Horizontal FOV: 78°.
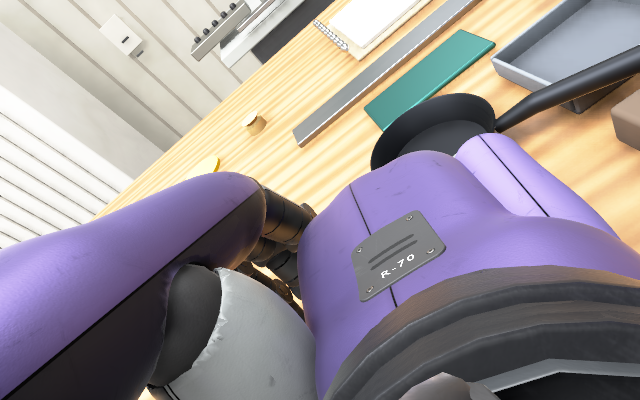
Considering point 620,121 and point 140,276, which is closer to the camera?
point 140,276

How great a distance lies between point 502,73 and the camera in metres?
0.449

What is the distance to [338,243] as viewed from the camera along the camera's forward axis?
0.606 feet

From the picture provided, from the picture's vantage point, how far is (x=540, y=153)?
0.368 metres

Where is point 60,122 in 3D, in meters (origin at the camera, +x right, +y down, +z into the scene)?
(-1.271, -0.380, 1.926)

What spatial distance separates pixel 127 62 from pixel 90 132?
0.983 meters

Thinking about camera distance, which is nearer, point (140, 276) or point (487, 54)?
point (140, 276)

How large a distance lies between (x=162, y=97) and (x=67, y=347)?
10.639ft

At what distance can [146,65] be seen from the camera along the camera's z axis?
2856 millimetres

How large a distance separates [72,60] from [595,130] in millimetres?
3222

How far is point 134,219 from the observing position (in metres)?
0.127

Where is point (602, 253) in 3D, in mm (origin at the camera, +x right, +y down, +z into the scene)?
(71, 14, 99)

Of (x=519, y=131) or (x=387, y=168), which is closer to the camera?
(x=387, y=168)

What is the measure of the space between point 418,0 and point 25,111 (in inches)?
74.86

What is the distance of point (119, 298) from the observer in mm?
100

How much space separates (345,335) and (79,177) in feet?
7.568

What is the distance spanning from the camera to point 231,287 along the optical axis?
0.129 meters

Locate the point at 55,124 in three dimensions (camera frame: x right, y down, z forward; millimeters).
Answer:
(-1270, -363, 1887)

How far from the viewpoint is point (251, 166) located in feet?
2.448

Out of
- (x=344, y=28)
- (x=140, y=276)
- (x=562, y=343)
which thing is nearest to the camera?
(x=562, y=343)

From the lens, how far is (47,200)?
2078 mm

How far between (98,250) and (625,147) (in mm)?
382

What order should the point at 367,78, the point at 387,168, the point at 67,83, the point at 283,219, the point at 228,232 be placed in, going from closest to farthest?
1. the point at 228,232
2. the point at 387,168
3. the point at 283,219
4. the point at 367,78
5. the point at 67,83
